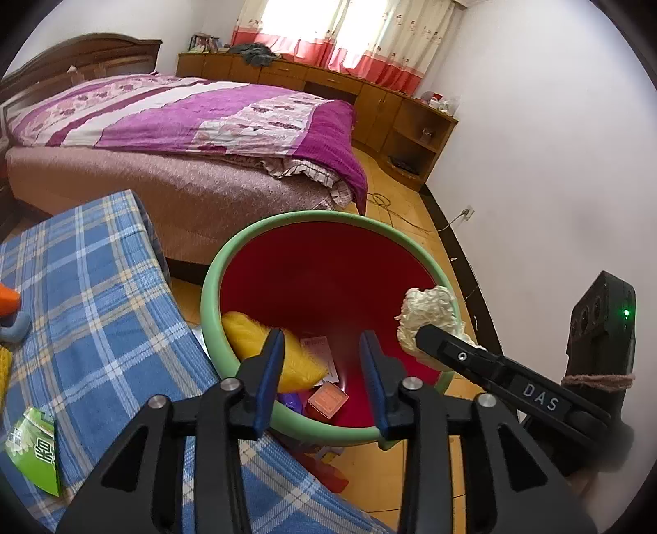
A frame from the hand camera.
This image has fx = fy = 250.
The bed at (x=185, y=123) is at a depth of 55.2 cm.
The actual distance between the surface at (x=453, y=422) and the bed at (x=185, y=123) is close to 81.4 cm.
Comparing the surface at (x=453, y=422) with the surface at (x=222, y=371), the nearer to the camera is the surface at (x=453, y=422).
